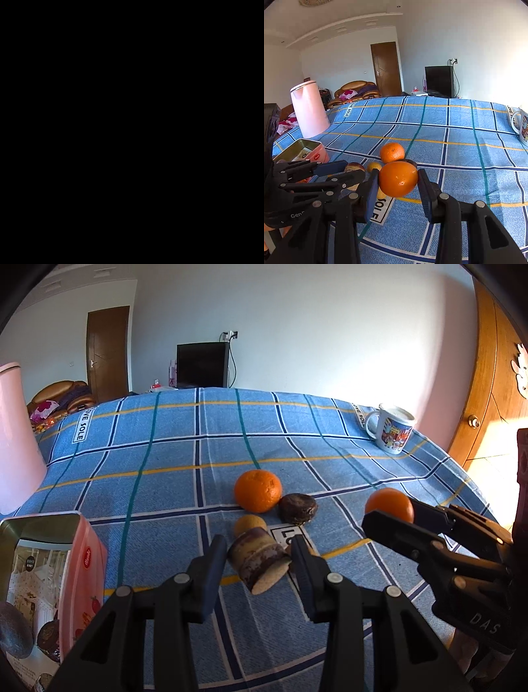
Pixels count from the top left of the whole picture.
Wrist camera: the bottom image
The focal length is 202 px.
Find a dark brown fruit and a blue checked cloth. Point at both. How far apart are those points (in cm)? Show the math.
Dark brown fruit: pixel (298, 508), depth ~ 18.2 cm
Blue checked cloth: pixel (165, 447), depth ~ 27.7 cm
Difference in the image plane ~ 19.4 cm
Depth difference = 27.7 - 18.2 = 9.5 cm
Straight-line distance = sqrt(difference in the image plane**2 + depth difference**2) = sqrt(19.4**2 + 9.5**2) = 21.6 cm
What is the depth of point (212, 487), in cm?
22.0
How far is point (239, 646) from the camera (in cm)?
10.1
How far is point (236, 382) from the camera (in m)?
1.517
